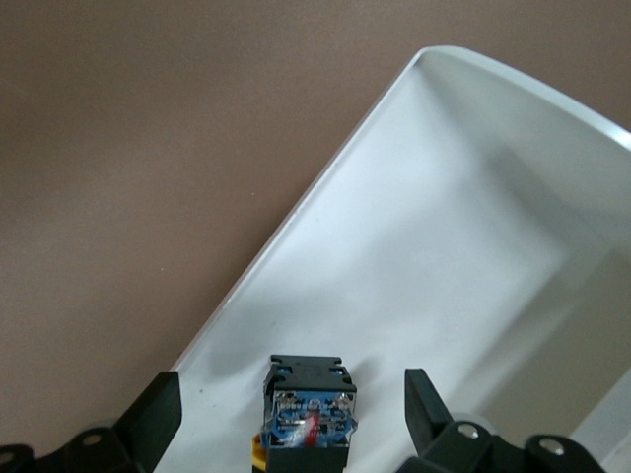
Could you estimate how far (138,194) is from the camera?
290 millimetres

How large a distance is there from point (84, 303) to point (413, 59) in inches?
11.68

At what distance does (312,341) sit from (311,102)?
0.627 ft

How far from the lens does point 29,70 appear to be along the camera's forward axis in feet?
0.862

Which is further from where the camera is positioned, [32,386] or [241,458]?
[32,386]

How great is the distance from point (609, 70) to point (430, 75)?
27.3 cm

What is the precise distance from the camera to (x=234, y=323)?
16.6cm

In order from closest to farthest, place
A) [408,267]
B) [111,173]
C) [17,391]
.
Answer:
[408,267], [111,173], [17,391]

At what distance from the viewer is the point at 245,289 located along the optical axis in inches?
6.40

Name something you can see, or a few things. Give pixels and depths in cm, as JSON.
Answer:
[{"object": "drawer", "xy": [444, 247], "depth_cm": 18.1}, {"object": "button", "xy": [308, 410], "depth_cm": 15.1}]

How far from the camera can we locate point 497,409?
18.9 cm

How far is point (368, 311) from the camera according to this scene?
0.182 meters

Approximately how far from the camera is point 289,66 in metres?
0.286

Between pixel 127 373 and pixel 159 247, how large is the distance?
11.4 centimetres

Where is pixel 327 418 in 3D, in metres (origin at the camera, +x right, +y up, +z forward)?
(0.004, -0.072, 0.152)

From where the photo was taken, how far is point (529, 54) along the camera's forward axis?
0.311 meters

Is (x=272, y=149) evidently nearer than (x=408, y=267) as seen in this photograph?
No

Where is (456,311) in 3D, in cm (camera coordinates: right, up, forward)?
(6.9, -3.7, 18.9)
